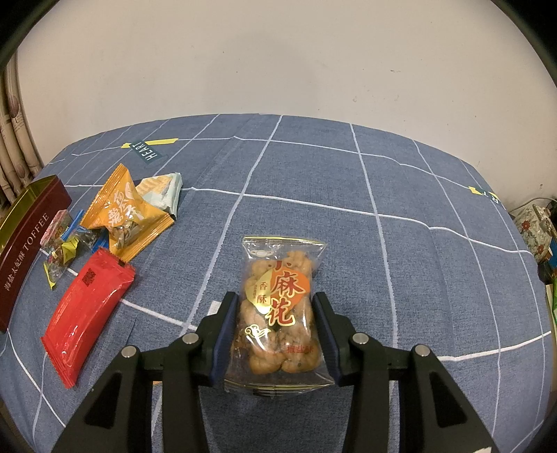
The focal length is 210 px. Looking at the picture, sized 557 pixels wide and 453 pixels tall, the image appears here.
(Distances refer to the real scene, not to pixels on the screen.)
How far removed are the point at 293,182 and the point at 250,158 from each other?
2.77 inches

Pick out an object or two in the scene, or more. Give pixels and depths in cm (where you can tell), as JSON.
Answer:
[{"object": "red packet", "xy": [87, 310]}, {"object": "blue checked tabletop", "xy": [400, 244], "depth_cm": 15.7}, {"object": "orange pouch", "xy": [125, 216], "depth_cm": 13.8}, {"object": "pale wrapper", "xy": [164, 192], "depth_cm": 17.4}]

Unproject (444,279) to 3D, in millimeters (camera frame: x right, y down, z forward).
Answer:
(139, 32, 133)

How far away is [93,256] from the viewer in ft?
0.435

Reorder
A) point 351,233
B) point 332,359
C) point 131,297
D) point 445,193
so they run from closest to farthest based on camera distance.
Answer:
point 332,359 → point 131,297 → point 351,233 → point 445,193

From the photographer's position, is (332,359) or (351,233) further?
(351,233)

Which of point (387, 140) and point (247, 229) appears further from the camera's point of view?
point (387, 140)

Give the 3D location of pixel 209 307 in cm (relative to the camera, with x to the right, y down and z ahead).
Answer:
(-4.1, 4.1, 12.4)

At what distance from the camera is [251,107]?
0.348 meters

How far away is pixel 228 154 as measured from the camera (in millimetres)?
248

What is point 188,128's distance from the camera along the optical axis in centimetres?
32.3

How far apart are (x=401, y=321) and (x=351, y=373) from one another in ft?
0.258

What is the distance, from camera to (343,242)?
15.9cm

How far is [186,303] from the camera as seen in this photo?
4.92 inches

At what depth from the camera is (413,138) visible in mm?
314

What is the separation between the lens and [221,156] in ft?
0.804

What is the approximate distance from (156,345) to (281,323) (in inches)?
3.14
